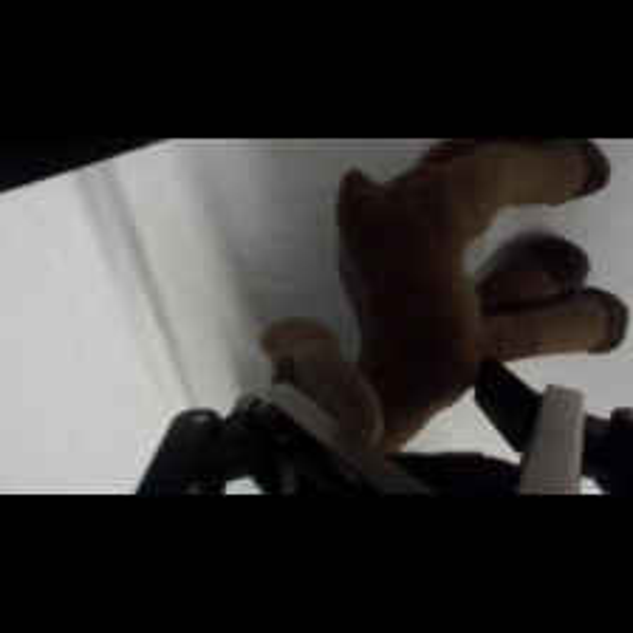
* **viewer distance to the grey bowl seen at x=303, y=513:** can't see any grey bowl
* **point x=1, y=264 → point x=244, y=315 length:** 13.5 cm
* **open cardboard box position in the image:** not found
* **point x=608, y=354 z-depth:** 19.4 cm
